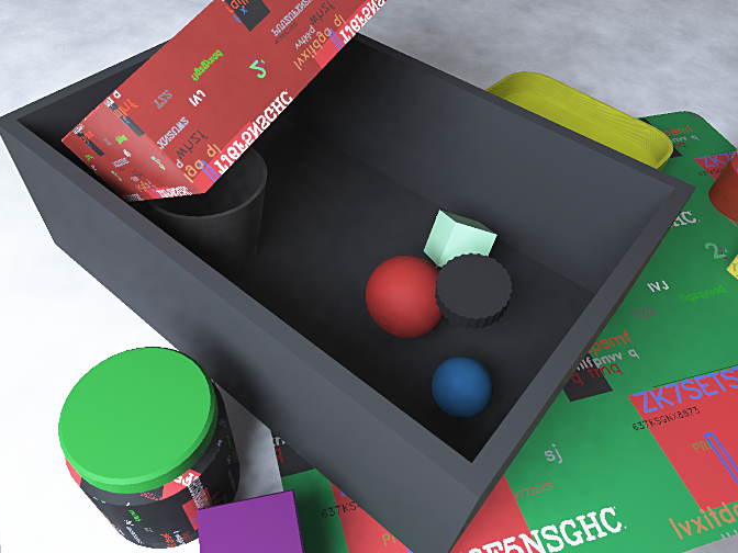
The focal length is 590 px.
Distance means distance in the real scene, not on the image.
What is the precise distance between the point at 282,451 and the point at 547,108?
0.463 m

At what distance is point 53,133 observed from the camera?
1.354 feet

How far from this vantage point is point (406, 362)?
1.384 ft

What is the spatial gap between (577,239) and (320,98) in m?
0.263

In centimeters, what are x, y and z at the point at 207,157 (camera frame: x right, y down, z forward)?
(-7.5, -5.5, 27.2)

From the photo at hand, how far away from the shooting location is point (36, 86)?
616 millimetres

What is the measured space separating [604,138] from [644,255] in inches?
12.11

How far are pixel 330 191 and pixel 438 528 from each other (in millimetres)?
320

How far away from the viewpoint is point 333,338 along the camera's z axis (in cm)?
43.1

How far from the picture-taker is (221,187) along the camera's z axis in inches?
18.73

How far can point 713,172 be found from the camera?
58.8 centimetres

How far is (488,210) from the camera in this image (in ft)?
1.624

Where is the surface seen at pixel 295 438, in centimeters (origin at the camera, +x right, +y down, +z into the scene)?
(-4.5, 9.9, 36.0)

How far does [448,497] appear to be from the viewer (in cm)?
26.5

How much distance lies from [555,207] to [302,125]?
0.267 m

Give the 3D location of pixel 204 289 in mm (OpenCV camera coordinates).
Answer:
(-87, 7, 311)

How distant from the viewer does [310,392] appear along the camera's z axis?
0.982ft

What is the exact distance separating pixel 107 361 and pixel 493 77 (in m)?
0.540
